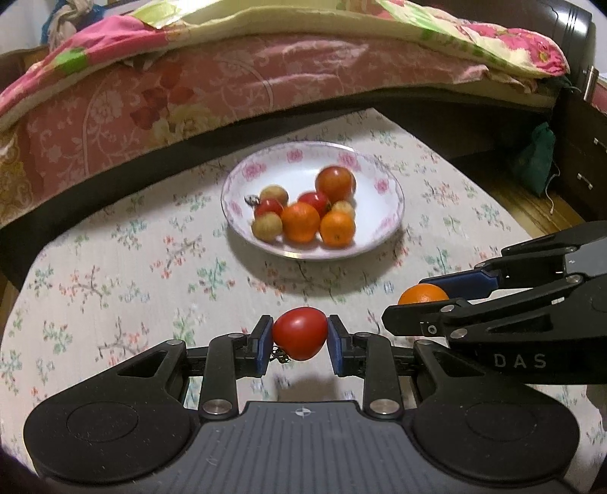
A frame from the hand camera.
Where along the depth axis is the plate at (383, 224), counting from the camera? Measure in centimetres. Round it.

26 centimetres

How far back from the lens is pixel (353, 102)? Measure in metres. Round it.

0.38 metres

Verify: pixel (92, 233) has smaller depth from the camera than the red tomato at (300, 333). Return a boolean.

false

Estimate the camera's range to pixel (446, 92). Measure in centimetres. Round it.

46 centimetres

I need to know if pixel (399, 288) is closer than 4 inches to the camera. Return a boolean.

false

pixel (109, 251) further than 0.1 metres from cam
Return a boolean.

true

